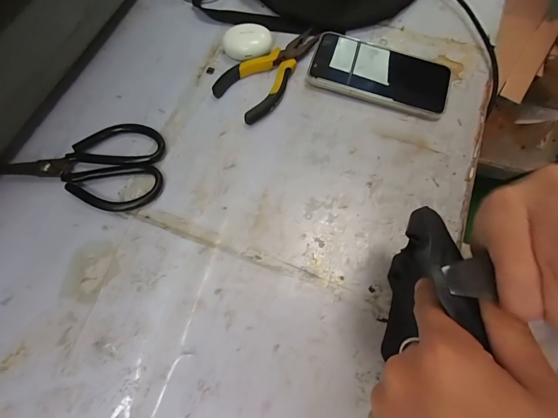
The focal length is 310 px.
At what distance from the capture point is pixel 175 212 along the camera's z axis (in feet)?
1.046

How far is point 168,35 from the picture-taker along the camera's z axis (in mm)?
401

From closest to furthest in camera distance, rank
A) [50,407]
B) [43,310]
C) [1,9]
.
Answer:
[50,407] < [43,310] < [1,9]

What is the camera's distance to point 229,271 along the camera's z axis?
30.0 cm

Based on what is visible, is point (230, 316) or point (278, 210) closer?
point (230, 316)

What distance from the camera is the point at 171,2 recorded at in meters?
0.423

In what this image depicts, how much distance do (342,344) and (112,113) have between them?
1.138ft

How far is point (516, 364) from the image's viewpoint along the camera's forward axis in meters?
0.149

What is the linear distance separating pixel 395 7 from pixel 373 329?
0.414 meters

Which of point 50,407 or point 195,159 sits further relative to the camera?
point 195,159

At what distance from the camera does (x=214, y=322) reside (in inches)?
11.10

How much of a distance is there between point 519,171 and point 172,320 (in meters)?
1.248

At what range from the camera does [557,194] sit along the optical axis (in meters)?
0.150

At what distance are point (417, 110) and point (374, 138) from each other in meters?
0.061

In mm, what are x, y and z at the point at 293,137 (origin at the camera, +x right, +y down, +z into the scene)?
(16, -81, 354)

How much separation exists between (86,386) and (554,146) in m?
1.447

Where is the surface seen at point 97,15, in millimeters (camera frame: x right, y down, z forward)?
(-213, -227, 365)

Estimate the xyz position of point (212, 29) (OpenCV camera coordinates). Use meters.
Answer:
(-0.086, -0.233, 0.404)

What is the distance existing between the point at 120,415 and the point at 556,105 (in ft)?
5.087

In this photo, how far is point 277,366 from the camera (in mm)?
273

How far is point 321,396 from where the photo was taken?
0.266 m

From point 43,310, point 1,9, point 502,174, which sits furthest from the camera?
point 502,174
